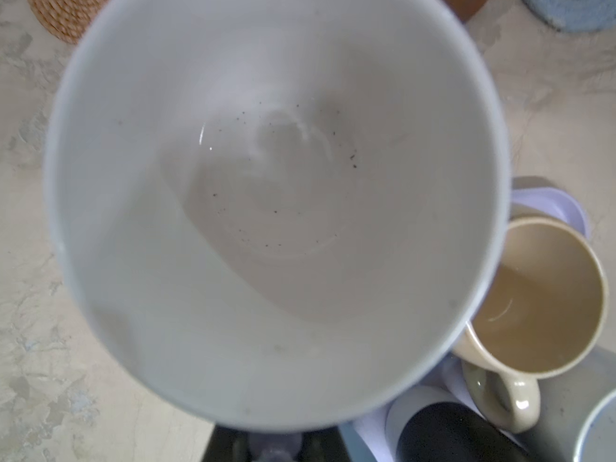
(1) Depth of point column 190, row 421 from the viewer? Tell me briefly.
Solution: Looks like 0.263 metres.
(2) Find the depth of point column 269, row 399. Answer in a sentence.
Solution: The depth is 0.070 metres.
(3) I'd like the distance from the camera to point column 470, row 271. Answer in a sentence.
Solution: The camera is 0.063 metres from point column 470, row 271.
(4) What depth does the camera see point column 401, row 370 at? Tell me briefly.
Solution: 0.066 metres from the camera.
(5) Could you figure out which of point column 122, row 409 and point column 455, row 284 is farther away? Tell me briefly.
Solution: Looks like point column 122, row 409.
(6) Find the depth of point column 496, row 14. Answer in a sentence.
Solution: The camera is 0.274 metres from point column 496, row 14.
